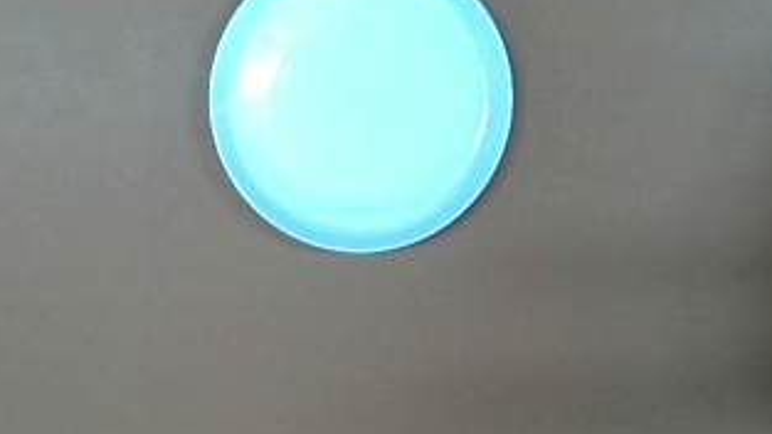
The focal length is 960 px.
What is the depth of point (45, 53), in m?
0.598
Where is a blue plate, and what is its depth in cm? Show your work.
Pixel: (361, 77)
Opposite edges: (210, 98), (511, 98)
Size in pixels = 511 - 210 = 301 px
Real size ≈ 18.4 cm
Depth = focal length × real size / size in pixels = 960 × 18.4 / 301 = 58.7 cm
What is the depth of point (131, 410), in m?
0.634
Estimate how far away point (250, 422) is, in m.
0.634
